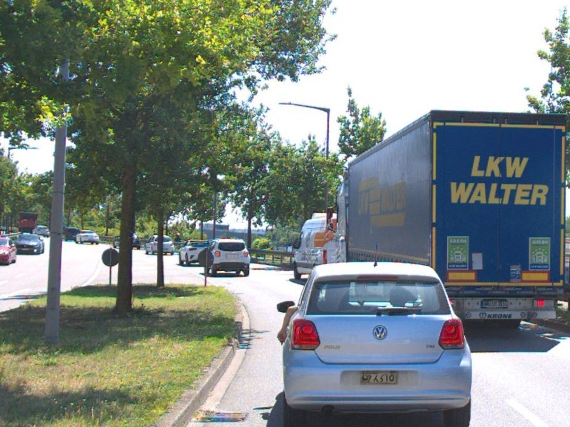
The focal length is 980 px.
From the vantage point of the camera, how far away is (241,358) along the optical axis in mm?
14789

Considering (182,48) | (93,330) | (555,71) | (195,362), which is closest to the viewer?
(182,48)

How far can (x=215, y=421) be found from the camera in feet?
30.0

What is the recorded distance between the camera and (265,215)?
67.6 meters

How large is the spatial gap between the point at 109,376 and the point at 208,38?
374cm

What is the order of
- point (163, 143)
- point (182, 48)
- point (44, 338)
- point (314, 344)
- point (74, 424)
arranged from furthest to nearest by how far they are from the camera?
1. point (163, 143)
2. point (44, 338)
3. point (182, 48)
4. point (314, 344)
5. point (74, 424)

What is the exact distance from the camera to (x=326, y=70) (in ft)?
73.6

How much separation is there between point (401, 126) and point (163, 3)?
27.7ft

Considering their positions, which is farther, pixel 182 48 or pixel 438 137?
pixel 438 137

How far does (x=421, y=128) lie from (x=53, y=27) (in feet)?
30.4

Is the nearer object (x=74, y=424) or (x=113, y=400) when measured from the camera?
(x=74, y=424)

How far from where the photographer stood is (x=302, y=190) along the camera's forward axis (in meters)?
57.7

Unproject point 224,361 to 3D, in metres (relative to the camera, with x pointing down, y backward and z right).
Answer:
(1.86, -13.08, -0.79)

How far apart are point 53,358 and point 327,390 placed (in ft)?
21.8

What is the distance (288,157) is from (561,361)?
56681 mm

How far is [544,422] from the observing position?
886 centimetres

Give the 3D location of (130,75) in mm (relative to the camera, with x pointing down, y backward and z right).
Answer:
(-1342, -10342, -1567)

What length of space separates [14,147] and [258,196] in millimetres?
55721

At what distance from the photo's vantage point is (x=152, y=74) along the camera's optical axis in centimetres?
1089

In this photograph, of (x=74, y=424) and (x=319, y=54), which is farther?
(x=319, y=54)

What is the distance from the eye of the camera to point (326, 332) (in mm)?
8089

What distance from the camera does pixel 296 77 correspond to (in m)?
22.4

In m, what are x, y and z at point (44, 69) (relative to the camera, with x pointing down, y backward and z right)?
(-1.29, -9.64, -2.25)
